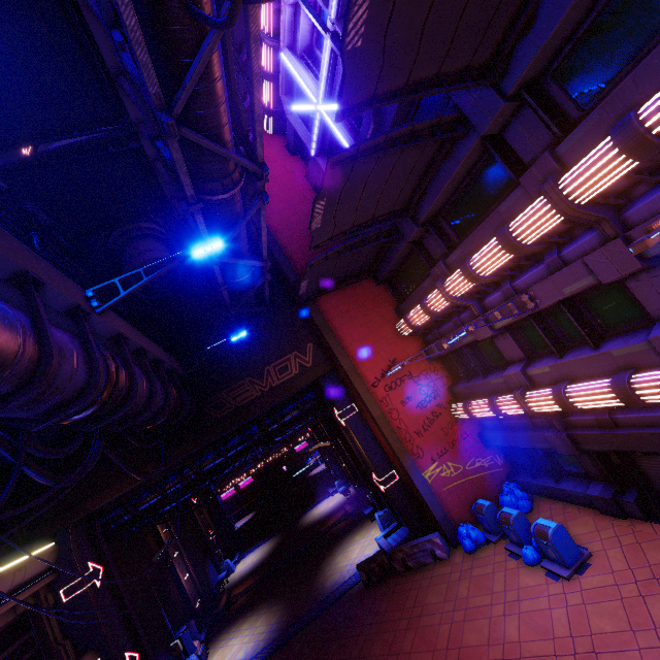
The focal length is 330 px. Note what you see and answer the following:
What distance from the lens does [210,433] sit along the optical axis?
15.4 m

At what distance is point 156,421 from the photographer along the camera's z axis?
11023 millimetres

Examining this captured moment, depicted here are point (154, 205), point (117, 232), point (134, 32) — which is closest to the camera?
point (134, 32)

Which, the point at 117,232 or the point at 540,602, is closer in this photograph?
the point at 540,602

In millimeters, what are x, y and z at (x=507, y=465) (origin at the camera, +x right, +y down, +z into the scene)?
(8322, 6344, 15438)

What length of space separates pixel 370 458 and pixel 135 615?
13.0 meters

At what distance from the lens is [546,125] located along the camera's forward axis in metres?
7.68

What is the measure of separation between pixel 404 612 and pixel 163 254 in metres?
17.8

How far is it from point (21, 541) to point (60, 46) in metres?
17.1

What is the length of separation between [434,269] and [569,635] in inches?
433

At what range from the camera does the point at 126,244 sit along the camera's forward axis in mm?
15703

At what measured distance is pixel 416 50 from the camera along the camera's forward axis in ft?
20.4

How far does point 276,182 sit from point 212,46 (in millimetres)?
13167

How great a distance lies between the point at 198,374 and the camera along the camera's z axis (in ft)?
53.7

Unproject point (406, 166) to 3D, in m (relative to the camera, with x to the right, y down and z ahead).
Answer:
(2.29, -4.86, 9.82)

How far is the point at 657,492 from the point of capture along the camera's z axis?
9.79 metres

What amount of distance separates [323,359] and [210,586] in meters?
22.2

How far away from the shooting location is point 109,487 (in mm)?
14141

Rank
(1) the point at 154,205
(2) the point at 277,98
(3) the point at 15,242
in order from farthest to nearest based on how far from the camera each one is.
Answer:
(2) the point at 277,98, (1) the point at 154,205, (3) the point at 15,242

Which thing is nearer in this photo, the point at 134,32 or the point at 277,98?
the point at 134,32

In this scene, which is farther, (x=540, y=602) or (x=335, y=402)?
(x=335, y=402)

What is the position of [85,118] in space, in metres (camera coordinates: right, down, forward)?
(-7.45, -6.45, 10.04)

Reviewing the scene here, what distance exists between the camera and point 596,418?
993 cm
